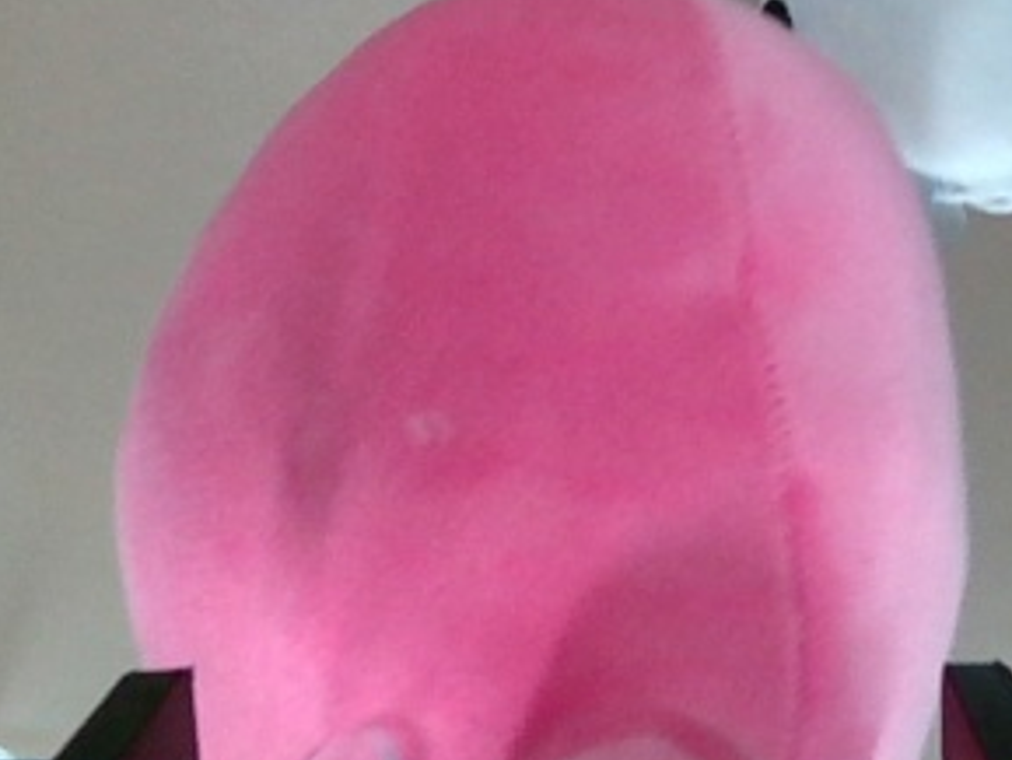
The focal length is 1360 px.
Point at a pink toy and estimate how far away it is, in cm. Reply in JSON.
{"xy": [548, 460], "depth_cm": 15.9}
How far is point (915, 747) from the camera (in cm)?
16.5
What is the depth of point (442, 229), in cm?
17.8
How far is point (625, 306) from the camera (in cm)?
16.9
